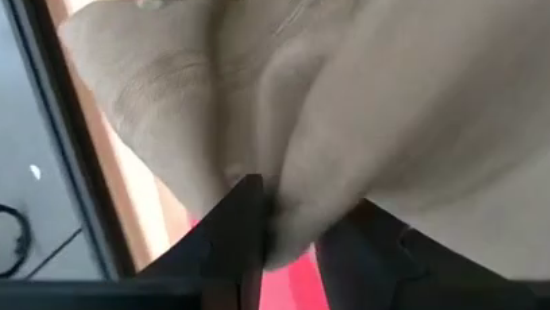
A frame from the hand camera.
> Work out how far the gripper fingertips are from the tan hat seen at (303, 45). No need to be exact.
~4 cm
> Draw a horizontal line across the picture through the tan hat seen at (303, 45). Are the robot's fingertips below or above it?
below
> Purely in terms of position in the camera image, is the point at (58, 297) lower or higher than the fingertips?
lower
